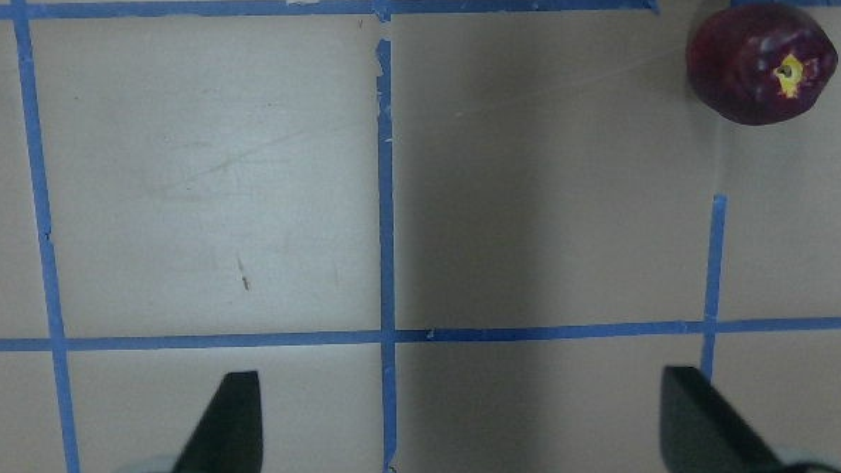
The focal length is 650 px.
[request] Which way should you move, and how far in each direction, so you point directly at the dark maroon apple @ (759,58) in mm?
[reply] Right 195 mm, then up 85 mm
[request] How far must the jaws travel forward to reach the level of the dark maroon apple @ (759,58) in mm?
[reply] 233 mm
